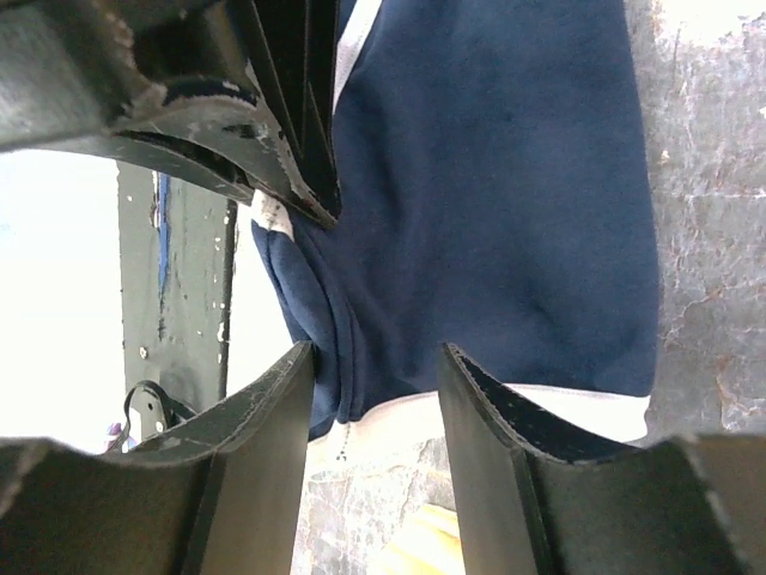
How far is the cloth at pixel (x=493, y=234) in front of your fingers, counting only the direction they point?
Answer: I'd say 42 millimeters.
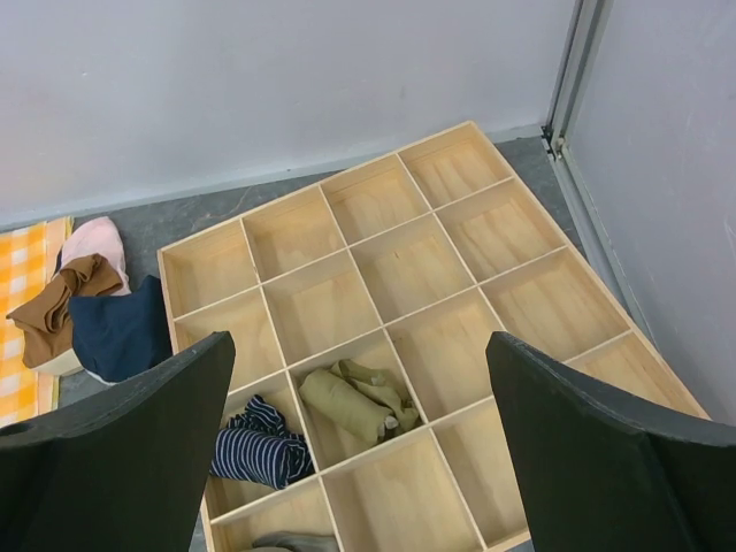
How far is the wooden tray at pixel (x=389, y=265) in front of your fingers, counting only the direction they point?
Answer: I'd say 288 millimeters.
